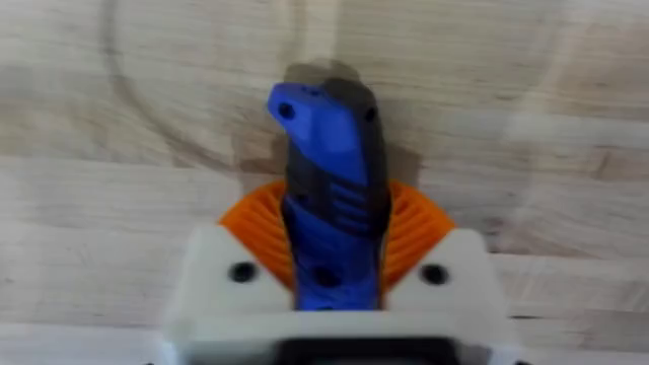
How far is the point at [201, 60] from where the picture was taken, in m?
0.166

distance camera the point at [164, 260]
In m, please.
0.227

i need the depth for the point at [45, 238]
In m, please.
0.217

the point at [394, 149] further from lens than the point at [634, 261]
no

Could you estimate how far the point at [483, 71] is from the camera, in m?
0.170

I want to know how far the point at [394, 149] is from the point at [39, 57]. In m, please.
0.169

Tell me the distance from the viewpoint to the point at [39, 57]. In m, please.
0.164

